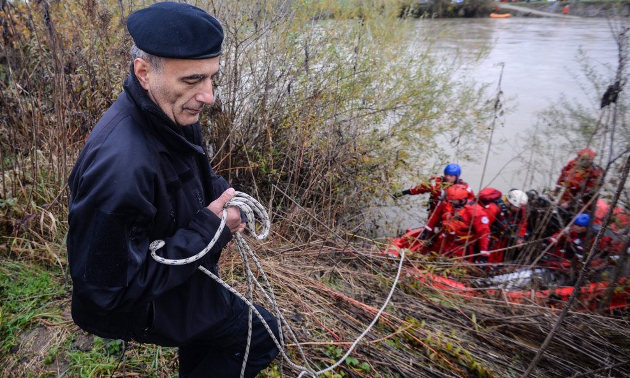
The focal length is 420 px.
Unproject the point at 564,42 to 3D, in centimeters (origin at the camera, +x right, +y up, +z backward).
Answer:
(980, 575, -1641)

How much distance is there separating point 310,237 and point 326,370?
5.50 ft

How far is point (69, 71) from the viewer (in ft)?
11.3

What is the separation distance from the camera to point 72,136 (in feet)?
11.4

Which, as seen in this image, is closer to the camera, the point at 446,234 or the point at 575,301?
the point at 575,301

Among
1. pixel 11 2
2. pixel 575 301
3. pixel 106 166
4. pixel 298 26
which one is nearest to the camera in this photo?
pixel 106 166

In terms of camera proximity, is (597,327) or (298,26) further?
(298,26)

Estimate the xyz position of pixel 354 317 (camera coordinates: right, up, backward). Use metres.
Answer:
(0.28, -0.90, -2.93)

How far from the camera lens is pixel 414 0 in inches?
284

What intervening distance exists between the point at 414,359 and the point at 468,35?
12414 millimetres

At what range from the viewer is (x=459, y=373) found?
2564 mm

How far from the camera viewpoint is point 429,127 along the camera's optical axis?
653cm

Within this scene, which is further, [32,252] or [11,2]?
[11,2]

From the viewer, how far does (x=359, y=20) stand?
19.2 ft

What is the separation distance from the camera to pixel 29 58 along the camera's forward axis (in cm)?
514

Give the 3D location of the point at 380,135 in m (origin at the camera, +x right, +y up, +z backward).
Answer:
(0.97, 0.78, -6.12)

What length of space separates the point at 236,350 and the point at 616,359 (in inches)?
96.3

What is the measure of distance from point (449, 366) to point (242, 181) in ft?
10.5

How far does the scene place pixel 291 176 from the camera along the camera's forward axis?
4.79m

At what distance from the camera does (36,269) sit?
9.56 ft

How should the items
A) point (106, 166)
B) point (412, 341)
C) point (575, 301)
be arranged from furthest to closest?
1. point (575, 301)
2. point (412, 341)
3. point (106, 166)

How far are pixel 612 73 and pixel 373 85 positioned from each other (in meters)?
2.89

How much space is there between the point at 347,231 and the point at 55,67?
10.3 ft
